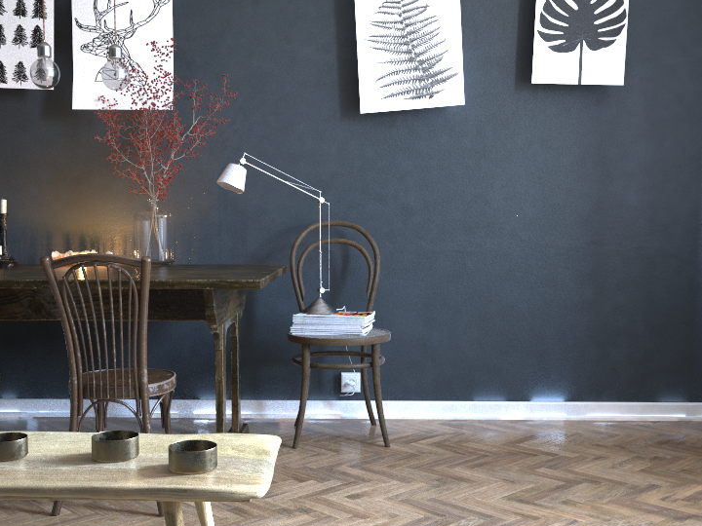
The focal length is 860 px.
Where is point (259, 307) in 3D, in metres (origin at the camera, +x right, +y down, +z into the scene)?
(-0.43, 0.21, 4.03)

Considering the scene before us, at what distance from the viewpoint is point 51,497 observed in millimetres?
1215

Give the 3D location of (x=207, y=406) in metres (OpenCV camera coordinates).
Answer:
(-0.68, 0.68, 4.03)

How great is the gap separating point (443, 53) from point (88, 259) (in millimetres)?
2024

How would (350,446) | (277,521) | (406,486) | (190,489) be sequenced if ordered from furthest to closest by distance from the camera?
(350,446)
(406,486)
(277,521)
(190,489)

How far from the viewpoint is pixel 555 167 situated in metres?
3.99

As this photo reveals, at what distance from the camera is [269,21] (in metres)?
3.97

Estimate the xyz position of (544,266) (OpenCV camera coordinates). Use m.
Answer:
(0.89, 0.02, 4.01)

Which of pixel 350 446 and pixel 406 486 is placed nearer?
pixel 406 486

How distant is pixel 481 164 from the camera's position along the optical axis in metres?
3.99

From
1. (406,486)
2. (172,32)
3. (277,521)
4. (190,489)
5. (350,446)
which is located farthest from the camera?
(172,32)

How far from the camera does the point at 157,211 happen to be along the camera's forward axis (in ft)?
12.2

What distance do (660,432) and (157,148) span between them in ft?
8.23

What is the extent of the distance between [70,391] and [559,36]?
2.56 m

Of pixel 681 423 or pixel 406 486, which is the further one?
pixel 681 423

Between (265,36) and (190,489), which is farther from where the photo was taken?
(265,36)

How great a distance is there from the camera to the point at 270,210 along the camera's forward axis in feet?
13.2

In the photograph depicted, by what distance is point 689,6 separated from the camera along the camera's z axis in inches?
156

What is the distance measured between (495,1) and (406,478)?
7.21ft

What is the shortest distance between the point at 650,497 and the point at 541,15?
6.94 ft

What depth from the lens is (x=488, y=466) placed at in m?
3.23

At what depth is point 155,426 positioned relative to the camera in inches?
151

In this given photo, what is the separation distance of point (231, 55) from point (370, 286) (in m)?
1.25
